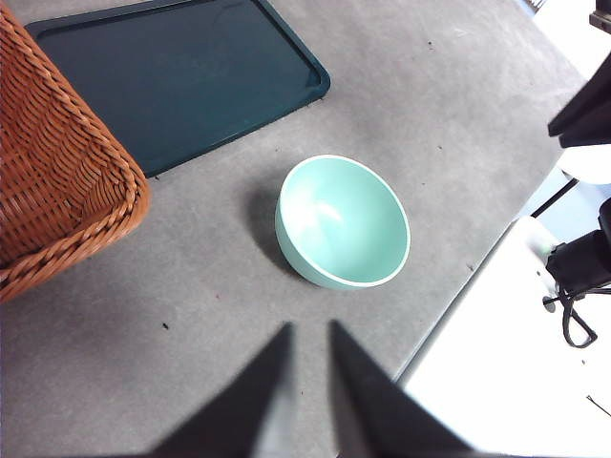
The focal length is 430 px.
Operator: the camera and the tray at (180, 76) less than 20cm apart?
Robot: no
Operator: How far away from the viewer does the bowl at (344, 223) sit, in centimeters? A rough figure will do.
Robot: approx. 42cm
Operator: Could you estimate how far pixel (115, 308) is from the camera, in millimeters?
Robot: approx. 300mm
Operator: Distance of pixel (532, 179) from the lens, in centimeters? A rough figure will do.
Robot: approx. 60cm
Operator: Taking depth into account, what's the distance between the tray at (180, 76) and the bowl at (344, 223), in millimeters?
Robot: approx. 207mm
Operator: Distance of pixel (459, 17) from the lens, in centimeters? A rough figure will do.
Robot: approx. 72cm
